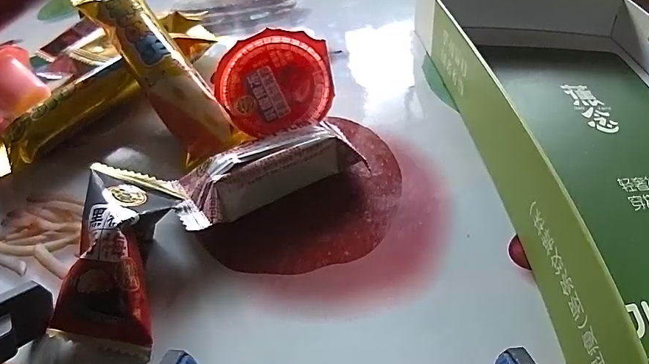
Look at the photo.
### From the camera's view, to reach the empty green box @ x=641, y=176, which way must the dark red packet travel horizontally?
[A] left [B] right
B

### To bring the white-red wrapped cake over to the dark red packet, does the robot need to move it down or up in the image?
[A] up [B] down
B

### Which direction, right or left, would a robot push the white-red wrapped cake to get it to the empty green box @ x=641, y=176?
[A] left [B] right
B

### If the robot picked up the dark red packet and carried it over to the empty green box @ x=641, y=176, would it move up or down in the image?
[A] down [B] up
B

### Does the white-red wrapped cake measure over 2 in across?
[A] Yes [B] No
B

